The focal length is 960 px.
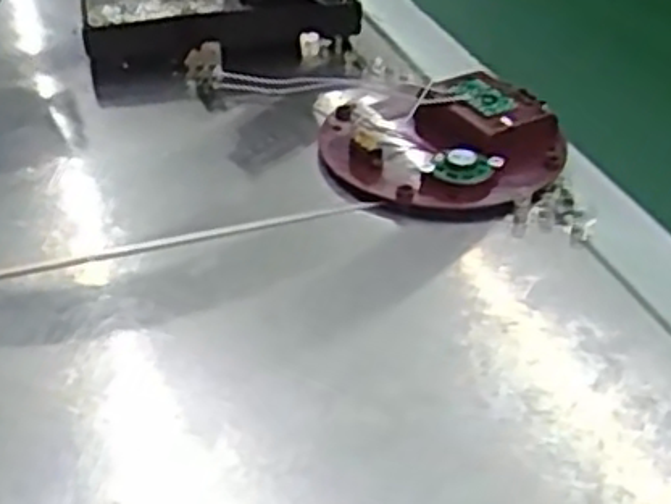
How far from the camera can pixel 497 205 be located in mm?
440

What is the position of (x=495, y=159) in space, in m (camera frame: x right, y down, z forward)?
(0.076, -0.044, 0.450)

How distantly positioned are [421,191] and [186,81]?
174 millimetres

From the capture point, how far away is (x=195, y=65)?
0.56 meters

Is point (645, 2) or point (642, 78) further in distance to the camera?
point (642, 78)

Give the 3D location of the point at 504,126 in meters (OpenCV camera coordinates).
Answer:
(0.082, -0.061, 0.463)

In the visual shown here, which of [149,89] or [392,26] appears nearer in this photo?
[149,89]

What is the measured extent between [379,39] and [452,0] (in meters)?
0.54

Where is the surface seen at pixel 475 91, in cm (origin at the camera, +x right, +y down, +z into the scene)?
(7.1, -8.2, 48.6)

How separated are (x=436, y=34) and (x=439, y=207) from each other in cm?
20.8

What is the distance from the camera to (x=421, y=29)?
0.62 metres

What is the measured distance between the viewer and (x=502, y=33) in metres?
1.14

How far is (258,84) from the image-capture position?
534 mm

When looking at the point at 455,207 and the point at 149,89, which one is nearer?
the point at 455,207

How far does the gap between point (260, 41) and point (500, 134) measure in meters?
0.20

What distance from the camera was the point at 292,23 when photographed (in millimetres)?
576

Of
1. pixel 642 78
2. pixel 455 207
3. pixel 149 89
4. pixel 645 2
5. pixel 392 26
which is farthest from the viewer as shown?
pixel 642 78

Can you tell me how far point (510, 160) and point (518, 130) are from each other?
21 mm

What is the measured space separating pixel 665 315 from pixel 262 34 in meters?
0.31

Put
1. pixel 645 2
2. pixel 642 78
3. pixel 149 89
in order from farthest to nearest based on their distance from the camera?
pixel 642 78 > pixel 645 2 > pixel 149 89

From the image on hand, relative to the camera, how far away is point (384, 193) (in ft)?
1.47

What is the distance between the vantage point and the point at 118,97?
0.55 m

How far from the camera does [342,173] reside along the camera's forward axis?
45.2cm
